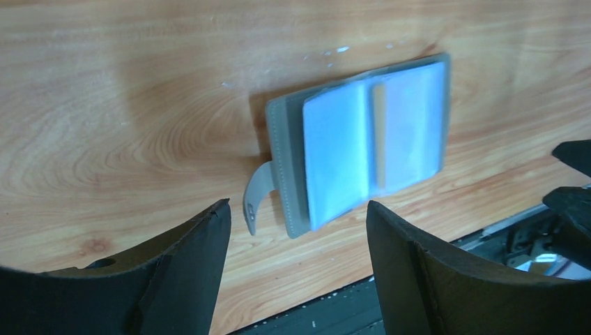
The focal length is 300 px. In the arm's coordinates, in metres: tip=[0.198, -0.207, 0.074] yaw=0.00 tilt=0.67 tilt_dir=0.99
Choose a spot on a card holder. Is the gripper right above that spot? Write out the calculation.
Card holder: pixel (357, 128)
Where the gripper would land: (262, 168)
Gap right in the image ≈ 0.063 m
Gap up in the image ≈ 0.025 m
Image right, in the arm's axes = (cos(yaw), sin(yaw)) = (cos(0.00), sin(0.00)) = (1.000, 0.000)
Image up, in the arm's axes = (-sin(yaw), cos(yaw)) = (0.000, 1.000)
Move = gap right · image right + gap up · image up = 0.063 · (1.000, 0.000) + 0.025 · (0.000, 1.000) = (0.063, 0.025) m
Target = tip + move = (0.198, -0.207) + (0.063, 0.025) = (0.261, -0.182) m
Length of the move = √(0.063² + 0.025²) = 0.068 m
Lined up (within 0.02 m)? 0.068 ≥ 0.02, so no
